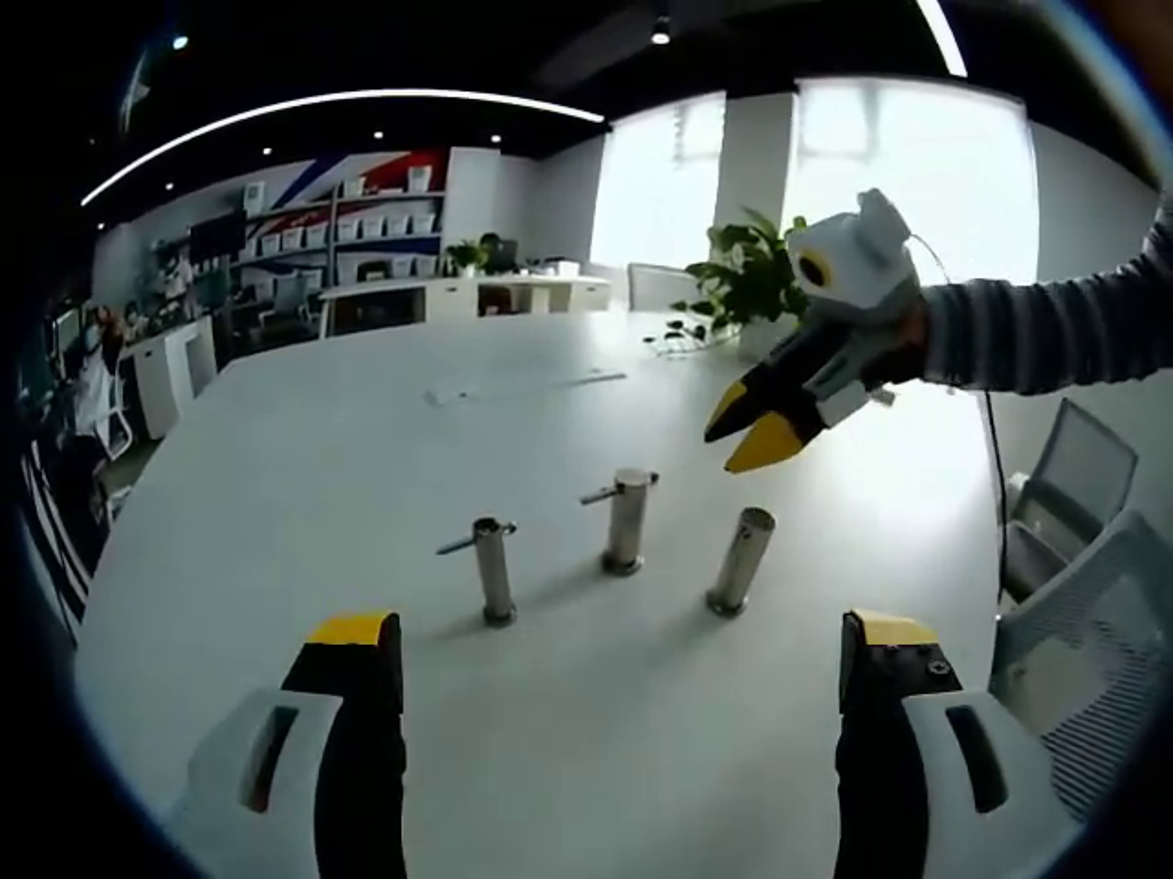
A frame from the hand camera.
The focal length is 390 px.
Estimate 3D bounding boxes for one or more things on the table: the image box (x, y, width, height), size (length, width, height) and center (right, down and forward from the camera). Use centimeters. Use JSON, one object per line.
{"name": "metal cylinder", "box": [473, 516, 44, 110], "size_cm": [1.6, 1.0, 6.3], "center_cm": [-4.4, 6.7, 17.7]}

